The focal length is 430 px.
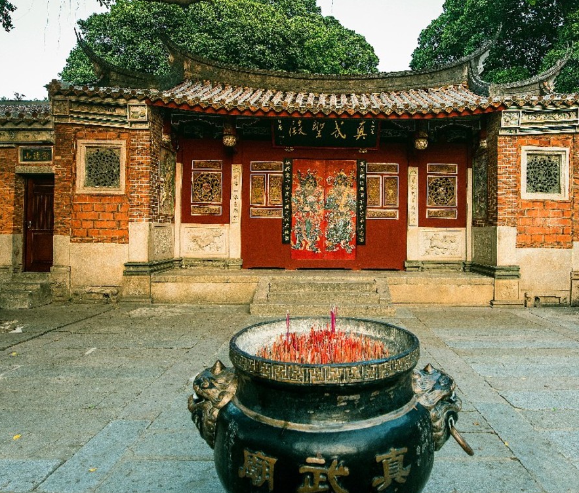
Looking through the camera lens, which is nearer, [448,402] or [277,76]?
[448,402]

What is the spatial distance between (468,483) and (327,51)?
17.9 m

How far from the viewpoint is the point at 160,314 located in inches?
285

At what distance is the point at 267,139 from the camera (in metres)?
9.03

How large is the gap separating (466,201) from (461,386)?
18.8 ft

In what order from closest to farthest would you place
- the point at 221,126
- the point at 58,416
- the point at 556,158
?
the point at 58,416 → the point at 556,158 → the point at 221,126

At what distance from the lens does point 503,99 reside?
711 centimetres

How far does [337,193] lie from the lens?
900 centimetres

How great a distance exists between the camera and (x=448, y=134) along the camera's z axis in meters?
8.61

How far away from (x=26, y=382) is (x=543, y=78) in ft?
32.1

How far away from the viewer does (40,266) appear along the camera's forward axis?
345 inches

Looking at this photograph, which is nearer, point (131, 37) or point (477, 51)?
point (477, 51)

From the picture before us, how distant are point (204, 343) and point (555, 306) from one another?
6.14 metres

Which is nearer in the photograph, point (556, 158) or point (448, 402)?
point (448, 402)

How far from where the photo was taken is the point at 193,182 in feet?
29.9

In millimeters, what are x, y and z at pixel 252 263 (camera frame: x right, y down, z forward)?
(-755, 333, 9175)

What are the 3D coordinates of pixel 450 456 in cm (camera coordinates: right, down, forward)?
(102, 131, 270)

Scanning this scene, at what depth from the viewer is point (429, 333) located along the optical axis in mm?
5844

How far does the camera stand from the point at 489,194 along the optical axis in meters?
7.84

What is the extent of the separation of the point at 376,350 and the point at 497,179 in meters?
6.70

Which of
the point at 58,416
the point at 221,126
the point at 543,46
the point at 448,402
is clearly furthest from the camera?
the point at 543,46

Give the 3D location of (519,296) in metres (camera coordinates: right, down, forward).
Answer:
(4.13, 0.90, 7.50)

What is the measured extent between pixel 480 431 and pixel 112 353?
393cm
